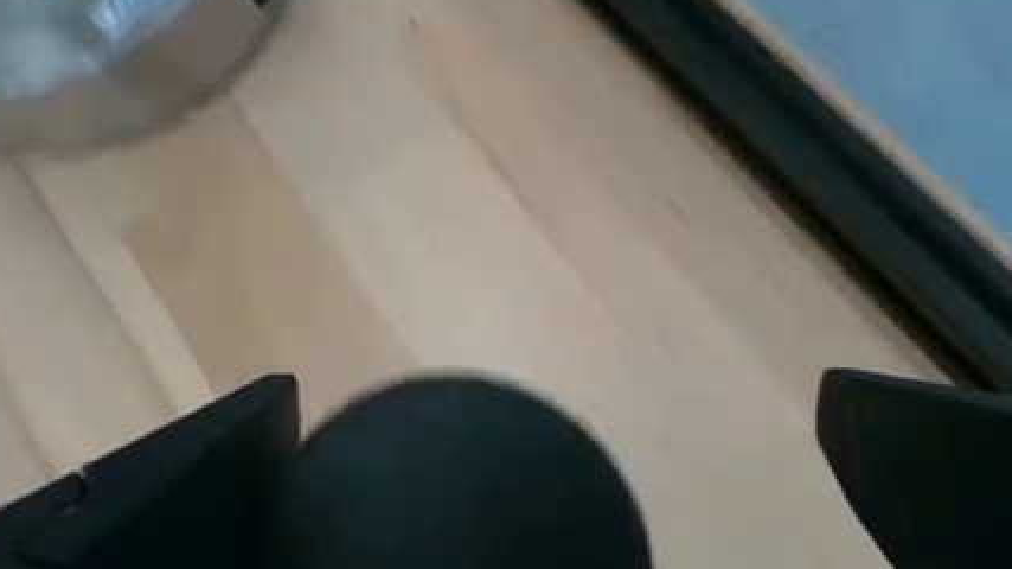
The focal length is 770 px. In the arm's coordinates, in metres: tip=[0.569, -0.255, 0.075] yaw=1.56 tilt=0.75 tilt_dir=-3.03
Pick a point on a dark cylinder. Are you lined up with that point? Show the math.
Dark cylinder: at (446, 544)
Where the gripper would land if lowered straight down: (571, 407)
Error right in the image ≈ -0.014 m
Error up in the image ≈ -0.019 m
Image right, in the arm's axes = (cos(yaw), sin(yaw)) = (cos(1.56), sin(1.56)) = (0.011, 1.000)
Image up, in the arm's axes = (-sin(yaw), cos(yaw)) = (-1.000, 0.011)
Move = error right × image right + error up × image up = -0.014 × (0.011, 1.000) + (-0.019) × (-1.000, 0.011) = (0.019, -0.014) m
Target = tip + move = (0.569, -0.255) + (0.019, -0.014) = (0.588, -0.269) m
Length of the move = √(0.019² + (-0.014)²) = 0.024 m
Lined up (within 0.02 m)? 0.024 ≥ 0.02, so no
